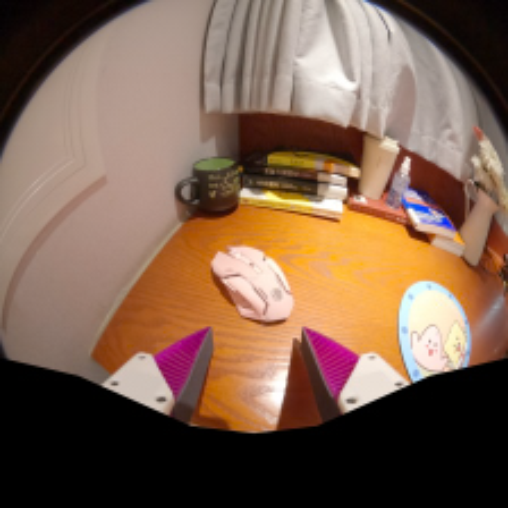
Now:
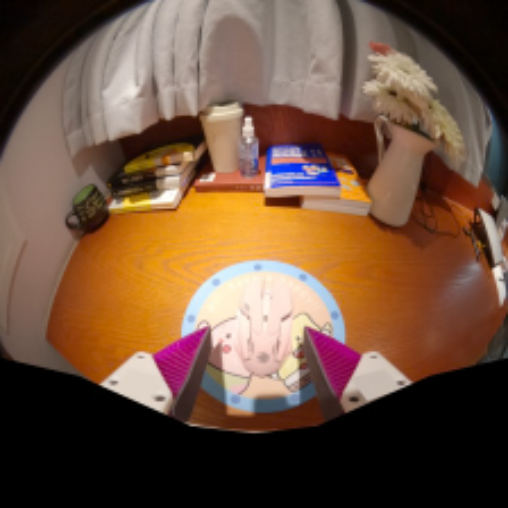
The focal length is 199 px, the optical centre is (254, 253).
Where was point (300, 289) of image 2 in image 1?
[451, 304]
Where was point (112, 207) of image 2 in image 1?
[245, 195]
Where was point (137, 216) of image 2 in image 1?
[288, 215]
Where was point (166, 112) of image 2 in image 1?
[363, 121]
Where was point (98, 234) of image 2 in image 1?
[226, 223]
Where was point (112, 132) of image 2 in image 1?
[311, 108]
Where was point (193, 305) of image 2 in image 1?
[403, 317]
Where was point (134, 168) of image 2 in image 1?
[284, 162]
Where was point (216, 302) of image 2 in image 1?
[416, 314]
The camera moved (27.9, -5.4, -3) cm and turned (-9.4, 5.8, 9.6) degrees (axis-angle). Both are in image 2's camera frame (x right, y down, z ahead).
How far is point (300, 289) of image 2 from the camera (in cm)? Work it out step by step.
In image 1: (451, 304)
Lens distortion: too large to triangulate
Depth by eye ≈ 27.7 cm
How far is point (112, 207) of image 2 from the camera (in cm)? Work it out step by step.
In image 1: (245, 195)
Lens distortion: too large to triangulate
Depth by eye ≈ 39.7 cm
